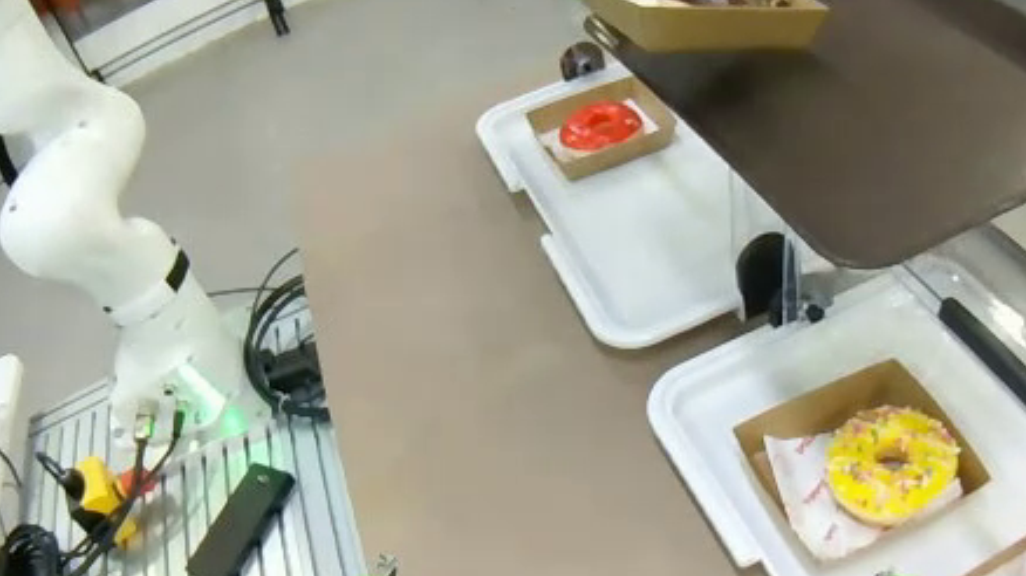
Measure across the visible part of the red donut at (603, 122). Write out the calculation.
True span ≈ 8.8 cm
Edges: (561, 127), (640, 127)
Apparent span = 640 − 561 = 79 px
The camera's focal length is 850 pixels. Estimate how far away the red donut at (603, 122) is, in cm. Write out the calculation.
Depth = focal length × true span ÷ apparent span = 850 × 8.8 ÷ 79 = 94.7 cm
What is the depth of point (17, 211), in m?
0.70
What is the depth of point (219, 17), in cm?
397.7
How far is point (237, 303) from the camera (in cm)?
113.7
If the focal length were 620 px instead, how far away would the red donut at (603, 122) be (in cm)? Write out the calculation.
Depth = focal length × true span ÷ apparent span = 620 × 8.8 ÷ 79 = 69.1 cm
